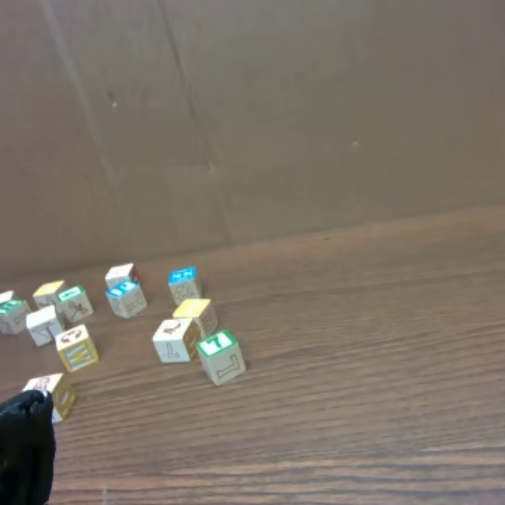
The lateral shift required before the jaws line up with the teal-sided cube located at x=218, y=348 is 0.067m to the left.
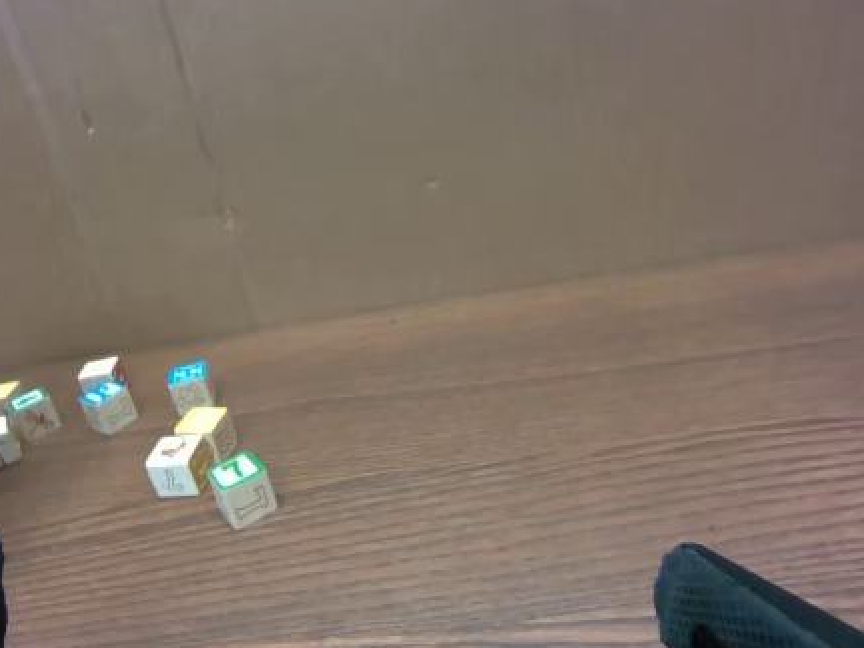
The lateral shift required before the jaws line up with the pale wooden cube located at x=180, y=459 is 0.110m to the left.
